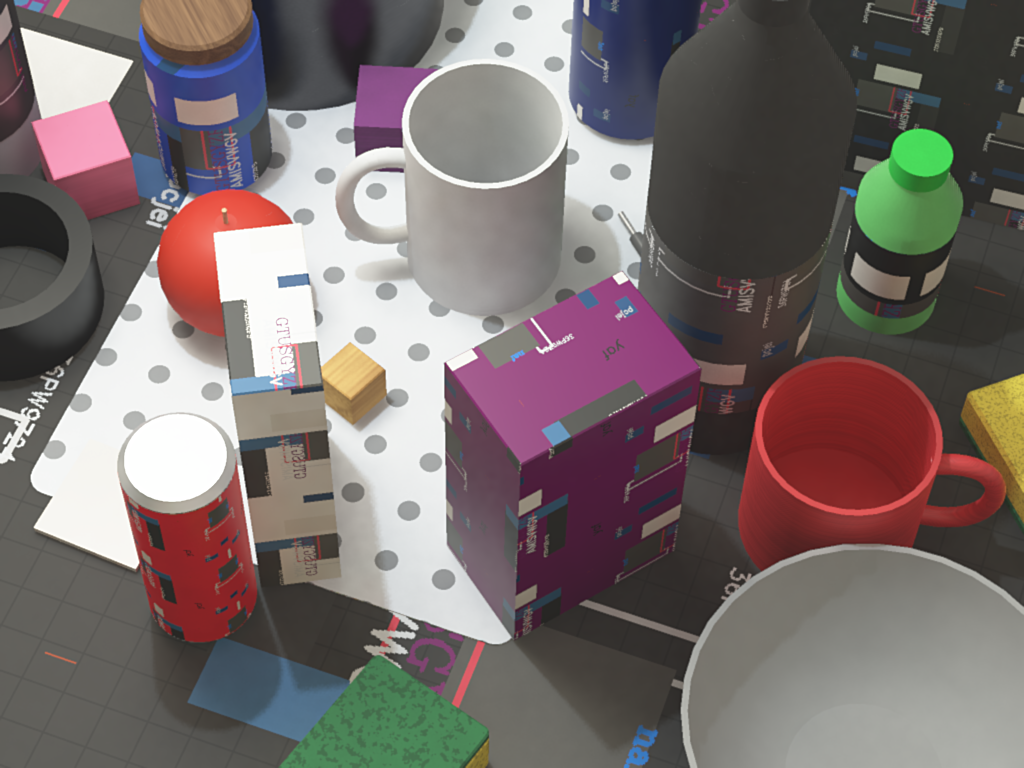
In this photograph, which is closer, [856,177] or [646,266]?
[646,266]

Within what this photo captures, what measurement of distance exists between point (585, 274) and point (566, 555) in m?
0.216

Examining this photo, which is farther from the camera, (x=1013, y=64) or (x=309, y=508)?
(x=1013, y=64)

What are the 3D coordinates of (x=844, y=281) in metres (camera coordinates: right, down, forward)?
(0.177, -0.054, 1.241)

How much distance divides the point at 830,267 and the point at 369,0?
0.947ft

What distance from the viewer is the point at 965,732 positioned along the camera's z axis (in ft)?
3.647

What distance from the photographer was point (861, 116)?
4.098 feet

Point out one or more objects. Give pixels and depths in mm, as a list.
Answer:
- can [188,525]: 1041 mm
- mug [849,462]: 1199 mm

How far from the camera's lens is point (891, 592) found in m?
1.117

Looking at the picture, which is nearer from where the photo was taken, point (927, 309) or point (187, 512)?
point (187, 512)

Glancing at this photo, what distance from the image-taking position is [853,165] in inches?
50.53

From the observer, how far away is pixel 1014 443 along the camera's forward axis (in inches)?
46.40

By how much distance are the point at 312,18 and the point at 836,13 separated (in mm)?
281

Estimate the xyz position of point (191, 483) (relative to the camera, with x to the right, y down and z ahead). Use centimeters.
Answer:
(-14.2, 4.4, 103.4)

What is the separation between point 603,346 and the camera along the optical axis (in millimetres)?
1038

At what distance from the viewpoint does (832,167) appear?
1029mm

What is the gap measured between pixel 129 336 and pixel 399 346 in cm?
14.3

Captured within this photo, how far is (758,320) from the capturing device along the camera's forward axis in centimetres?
110.5
